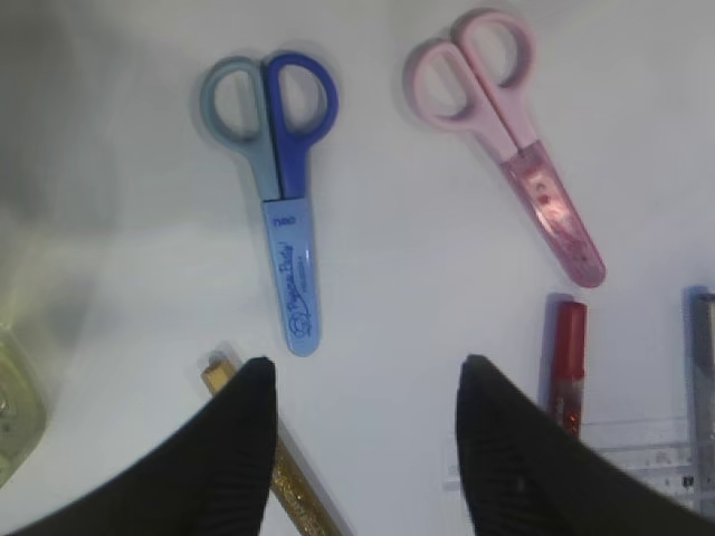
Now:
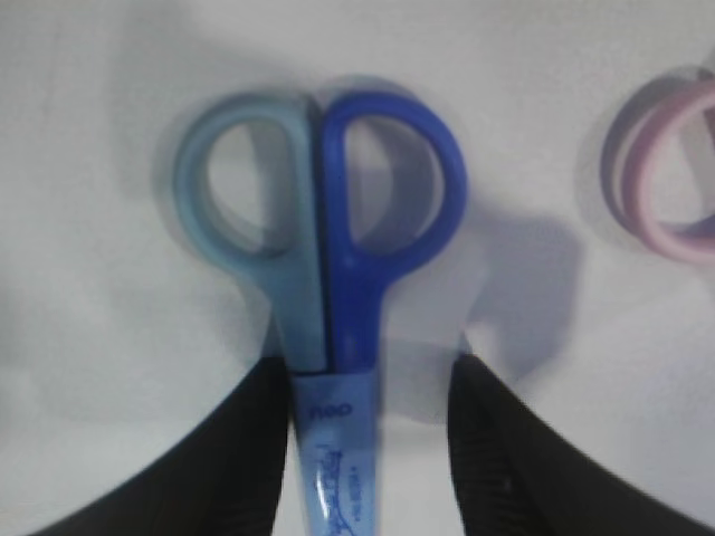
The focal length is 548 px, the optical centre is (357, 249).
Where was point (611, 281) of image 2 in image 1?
[419, 144]
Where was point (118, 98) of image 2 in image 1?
[173, 67]
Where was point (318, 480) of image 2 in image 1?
[281, 265]
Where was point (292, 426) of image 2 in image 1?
[266, 236]
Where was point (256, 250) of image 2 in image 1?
[241, 138]
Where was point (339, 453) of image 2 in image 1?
[291, 247]
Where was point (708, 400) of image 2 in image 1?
[485, 209]
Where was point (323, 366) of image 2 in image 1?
[278, 196]
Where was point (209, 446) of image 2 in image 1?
on the gripper
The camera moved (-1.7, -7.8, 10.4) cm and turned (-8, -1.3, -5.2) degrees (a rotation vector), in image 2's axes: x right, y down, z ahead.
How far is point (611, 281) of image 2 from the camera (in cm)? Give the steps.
Match in image 1: (419, 144)
Lens distortion: small
Without the rotation = (419, 144) rotated by (8, 1.3, 5.2) degrees = (447, 69)
Disparity in y = 69 - 281 = -212 px
Pixels from centre = 69 - 249 = -180 px
Depth = (focal length · move down - pixels from centre · move ahead) / disparity = (548 · (-7.8) - (-180) · 10.4) / (-212) = (-4274.4 - (-1872)) / (-212) = -2402.4 / (-212) = 11.3 cm
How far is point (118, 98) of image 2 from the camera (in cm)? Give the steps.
Match in image 1: (173, 67)
Lens distortion: small
Without the rotation = (173, 67) rotated by (8, 1.3, 5.2) degrees = (198, -38)
Disparity in y = -38 - 98 = -136 px
Pixels from centre = -38 - 249 = -287 px
Depth = (focal length · move down - pixels from centre · move ahead) / disparity = (548 · (-7.8) - (-287) · 10.4) / (-136) = (-4274.4 - (-2984.8)) / (-136) = -1289.6 / (-136) = 9.5 cm
